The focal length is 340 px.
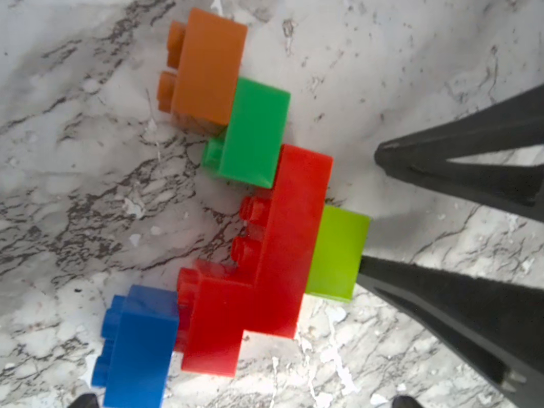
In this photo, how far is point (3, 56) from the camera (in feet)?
0.40

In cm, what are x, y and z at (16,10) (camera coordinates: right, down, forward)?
(-9.5, -6.7, 12.1)

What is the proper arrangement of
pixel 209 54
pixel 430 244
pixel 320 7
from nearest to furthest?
pixel 209 54 → pixel 320 7 → pixel 430 244

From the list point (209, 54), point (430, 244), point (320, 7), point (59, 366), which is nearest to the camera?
point (209, 54)

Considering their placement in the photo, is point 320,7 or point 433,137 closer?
point 433,137

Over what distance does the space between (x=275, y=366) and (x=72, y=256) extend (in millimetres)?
99

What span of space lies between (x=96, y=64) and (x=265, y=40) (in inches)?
2.75

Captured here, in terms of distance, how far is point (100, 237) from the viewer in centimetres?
13.3

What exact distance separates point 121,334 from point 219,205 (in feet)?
0.20

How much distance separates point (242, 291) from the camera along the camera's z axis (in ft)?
0.38

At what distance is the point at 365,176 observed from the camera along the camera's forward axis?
0.545 ft

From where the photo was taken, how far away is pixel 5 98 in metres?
0.12

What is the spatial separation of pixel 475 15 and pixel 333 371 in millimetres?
175

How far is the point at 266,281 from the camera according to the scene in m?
0.12

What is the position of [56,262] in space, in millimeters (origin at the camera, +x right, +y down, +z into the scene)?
(-85, 22, 128)

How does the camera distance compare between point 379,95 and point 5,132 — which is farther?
point 379,95

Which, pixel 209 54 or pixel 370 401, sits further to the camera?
pixel 370 401

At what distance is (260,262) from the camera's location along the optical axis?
0.388ft

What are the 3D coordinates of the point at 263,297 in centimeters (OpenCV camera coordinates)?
(-0.3, 3.0, 11.8)

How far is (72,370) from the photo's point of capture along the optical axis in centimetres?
13.2

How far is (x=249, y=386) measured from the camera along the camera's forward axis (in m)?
0.15

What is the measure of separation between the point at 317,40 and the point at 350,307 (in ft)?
0.38

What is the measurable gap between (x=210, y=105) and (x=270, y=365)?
11.1 cm
